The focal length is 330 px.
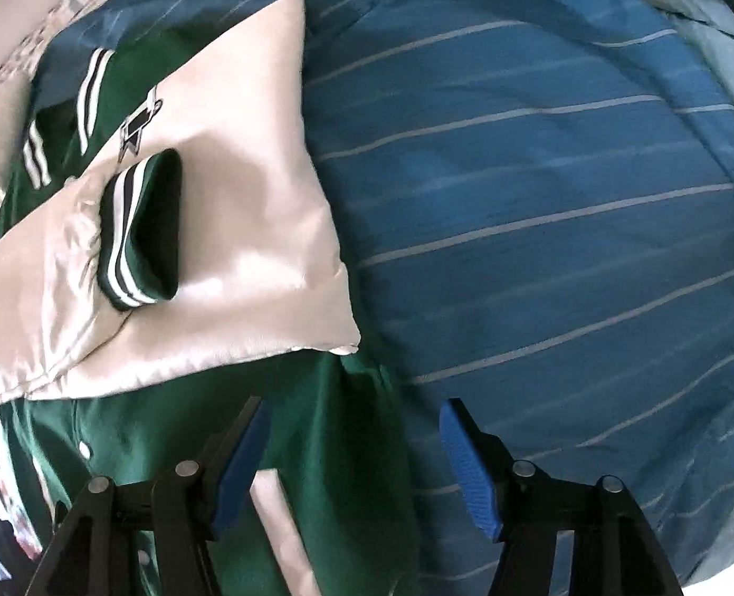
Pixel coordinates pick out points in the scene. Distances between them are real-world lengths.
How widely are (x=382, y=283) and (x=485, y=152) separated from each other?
9.5 cm

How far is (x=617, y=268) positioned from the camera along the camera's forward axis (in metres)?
0.151

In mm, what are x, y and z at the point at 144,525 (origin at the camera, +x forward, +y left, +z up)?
(51, 55, -56)

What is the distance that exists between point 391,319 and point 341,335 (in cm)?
3.0

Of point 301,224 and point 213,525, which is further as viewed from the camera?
point 301,224

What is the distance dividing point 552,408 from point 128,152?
0.338 m

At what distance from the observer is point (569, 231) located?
156 mm

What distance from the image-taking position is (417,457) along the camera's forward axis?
0.165m

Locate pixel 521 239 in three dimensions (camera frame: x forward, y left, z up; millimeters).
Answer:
(160, -83, 32)

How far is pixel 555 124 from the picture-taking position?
0.156 meters

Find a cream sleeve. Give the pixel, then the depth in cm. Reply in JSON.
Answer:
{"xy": [230, 257], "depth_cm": 15.9}

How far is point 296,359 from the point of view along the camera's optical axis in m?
0.167

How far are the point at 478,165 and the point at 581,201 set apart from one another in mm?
65

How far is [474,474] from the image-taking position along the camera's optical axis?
0.256ft

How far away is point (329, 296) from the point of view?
0.156 meters

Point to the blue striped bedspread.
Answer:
(542, 226)

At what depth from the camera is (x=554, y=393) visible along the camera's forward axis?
156 millimetres

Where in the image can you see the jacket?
(188, 436)

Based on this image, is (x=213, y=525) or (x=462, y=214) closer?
(x=213, y=525)

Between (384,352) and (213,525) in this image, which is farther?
(384,352)
